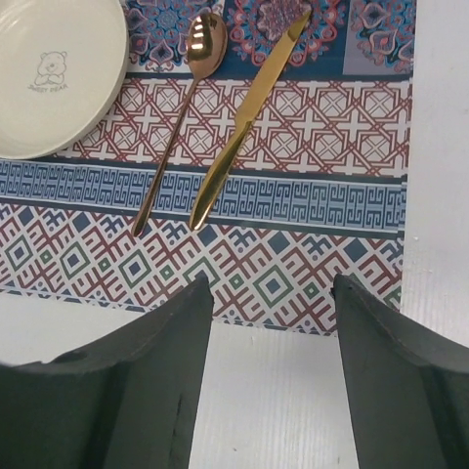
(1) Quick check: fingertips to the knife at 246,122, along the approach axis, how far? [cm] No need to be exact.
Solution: 21 cm
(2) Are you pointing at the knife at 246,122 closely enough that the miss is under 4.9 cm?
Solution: no
